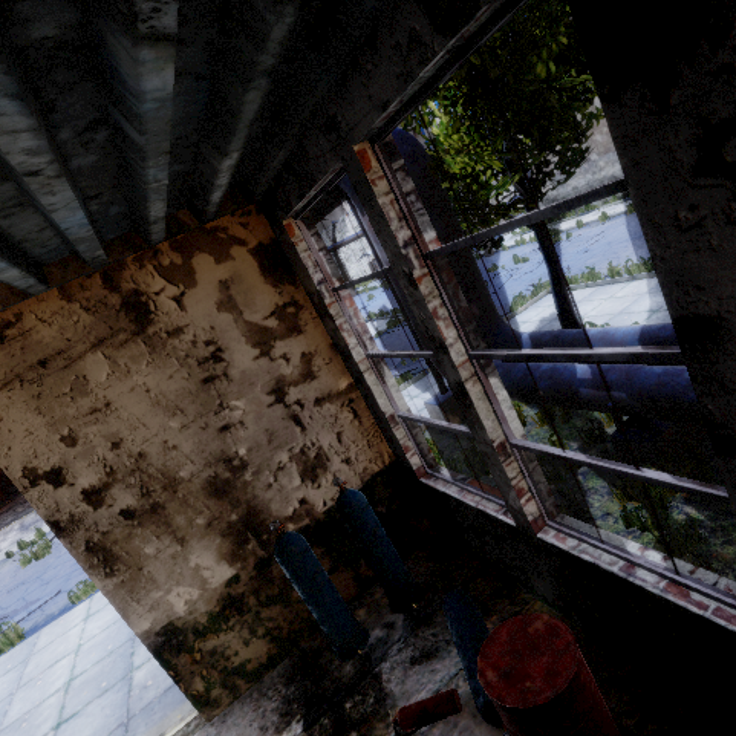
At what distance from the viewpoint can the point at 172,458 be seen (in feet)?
16.6

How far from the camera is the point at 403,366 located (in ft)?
49.8

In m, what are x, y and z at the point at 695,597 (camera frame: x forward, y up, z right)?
(2.67, -1.34, 1.91)

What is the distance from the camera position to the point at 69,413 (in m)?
4.72

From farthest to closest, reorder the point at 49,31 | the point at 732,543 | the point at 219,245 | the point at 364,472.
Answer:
the point at 364,472
the point at 219,245
the point at 732,543
the point at 49,31

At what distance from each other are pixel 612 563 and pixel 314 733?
3184 millimetres

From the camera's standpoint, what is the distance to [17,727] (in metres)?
7.24

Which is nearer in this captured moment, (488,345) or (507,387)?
(507,387)

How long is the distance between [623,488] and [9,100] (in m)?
5.69

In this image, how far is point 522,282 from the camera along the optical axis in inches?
720

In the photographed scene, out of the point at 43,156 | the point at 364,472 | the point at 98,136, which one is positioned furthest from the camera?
the point at 364,472

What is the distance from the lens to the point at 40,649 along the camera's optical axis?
9.28 m

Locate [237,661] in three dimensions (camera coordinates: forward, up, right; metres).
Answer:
(5.33, -3.18, -1.38)

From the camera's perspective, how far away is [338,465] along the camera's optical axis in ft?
18.7

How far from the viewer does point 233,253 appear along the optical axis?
523 cm

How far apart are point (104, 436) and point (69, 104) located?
3.37 m

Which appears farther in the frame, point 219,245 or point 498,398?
point 219,245

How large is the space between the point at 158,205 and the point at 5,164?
4.62 ft

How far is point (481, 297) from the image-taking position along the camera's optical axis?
336 inches

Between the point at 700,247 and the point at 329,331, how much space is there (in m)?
4.22

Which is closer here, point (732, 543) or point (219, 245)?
point (732, 543)

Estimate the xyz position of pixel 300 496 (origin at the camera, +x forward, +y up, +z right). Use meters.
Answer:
(5.55, -1.46, -0.74)

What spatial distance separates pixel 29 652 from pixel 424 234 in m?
10.8
